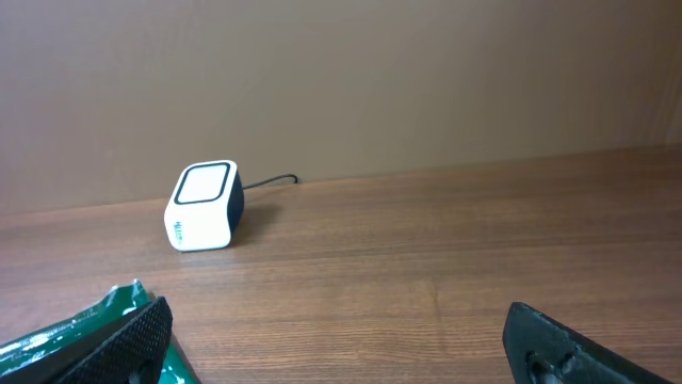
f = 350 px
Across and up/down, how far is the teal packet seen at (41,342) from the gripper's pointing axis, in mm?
Move the gripper 290 mm left and 202 mm down.
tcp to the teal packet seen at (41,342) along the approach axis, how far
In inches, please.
6.6 in more.
